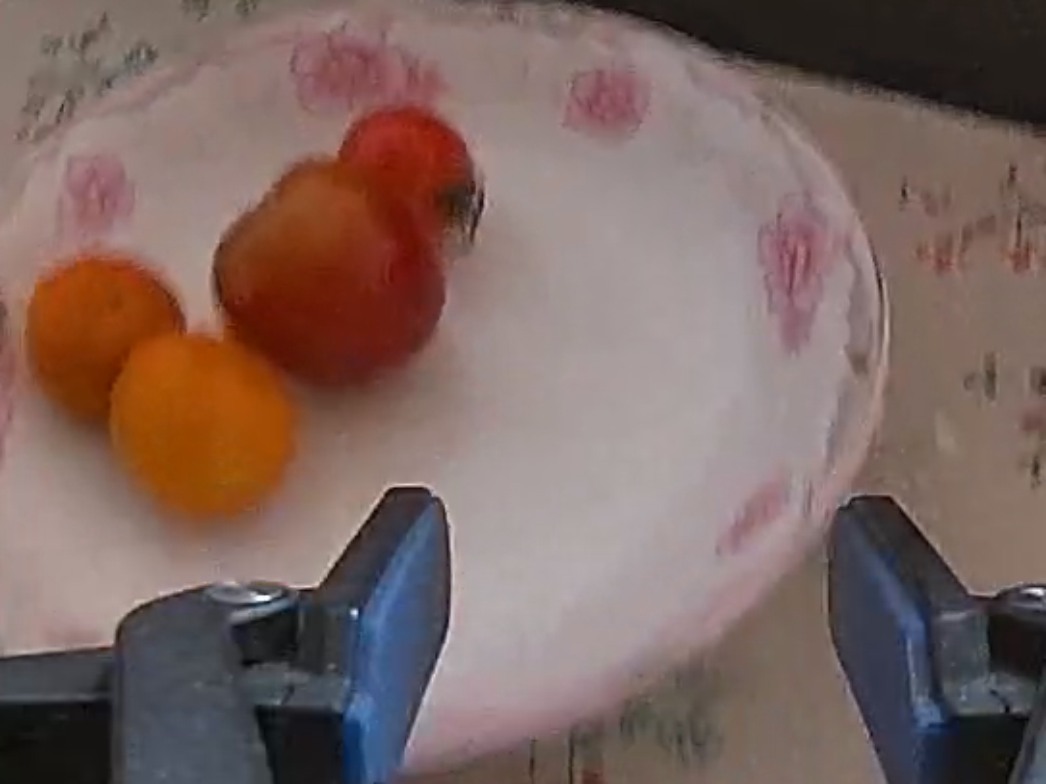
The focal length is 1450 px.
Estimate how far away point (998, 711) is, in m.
0.094
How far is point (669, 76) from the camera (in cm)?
30.1
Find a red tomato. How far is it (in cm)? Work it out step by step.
Position in the image: (411, 155)
Edge pixels: (362, 115), (480, 212)
Size in the image = sqrt((480 - 362)^2 + (212 - 115)^2) = 153 px
Actual size ≈ 3.1 cm
Distance = focal length * actual size / size in the image = 1450 * 3.1 / 153 = 29.4 cm
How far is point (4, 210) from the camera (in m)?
0.278
